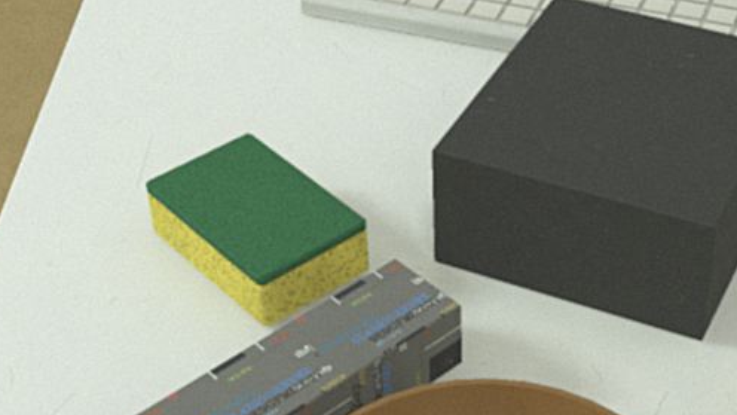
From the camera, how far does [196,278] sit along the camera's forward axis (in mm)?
733

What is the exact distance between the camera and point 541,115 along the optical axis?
707mm

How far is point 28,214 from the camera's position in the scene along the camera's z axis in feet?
2.551

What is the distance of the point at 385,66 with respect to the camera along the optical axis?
0.871m

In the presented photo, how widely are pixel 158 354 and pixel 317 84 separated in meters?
0.226

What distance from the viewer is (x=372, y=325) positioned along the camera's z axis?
25.52 inches

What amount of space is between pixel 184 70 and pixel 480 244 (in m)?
0.248

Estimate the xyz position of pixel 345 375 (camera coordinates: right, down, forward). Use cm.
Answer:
(-0.9, 7.0, 62.5)

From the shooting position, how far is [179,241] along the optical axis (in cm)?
73.9

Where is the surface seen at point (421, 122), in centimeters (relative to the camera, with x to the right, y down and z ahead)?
(2.9, -4.7, 82.5)

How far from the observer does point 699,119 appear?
0.699 m

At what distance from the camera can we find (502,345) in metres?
0.686
